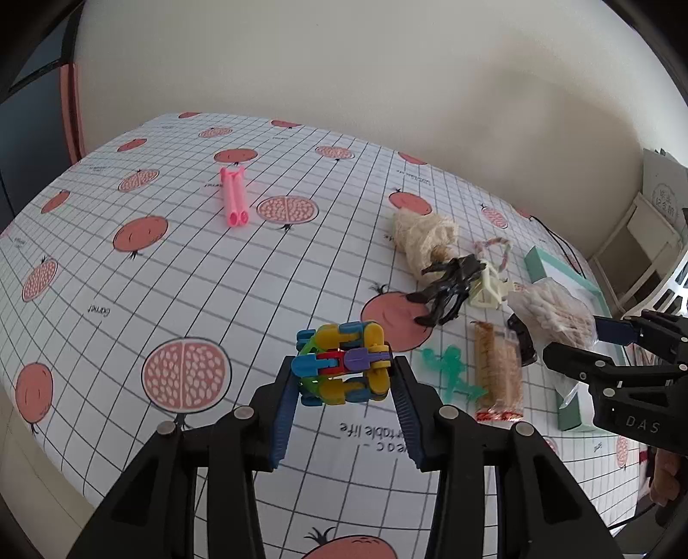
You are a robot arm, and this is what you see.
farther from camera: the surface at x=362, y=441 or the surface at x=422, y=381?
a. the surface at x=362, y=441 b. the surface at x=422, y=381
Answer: b
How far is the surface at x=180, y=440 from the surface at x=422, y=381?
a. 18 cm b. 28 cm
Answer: a
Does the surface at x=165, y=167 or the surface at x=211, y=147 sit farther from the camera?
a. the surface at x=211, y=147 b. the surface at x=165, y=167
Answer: a
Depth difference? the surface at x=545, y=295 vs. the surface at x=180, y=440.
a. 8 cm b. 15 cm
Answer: a
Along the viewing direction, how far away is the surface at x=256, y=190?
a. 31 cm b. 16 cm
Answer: a
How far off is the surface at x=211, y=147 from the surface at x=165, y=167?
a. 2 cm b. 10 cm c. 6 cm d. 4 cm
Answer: b
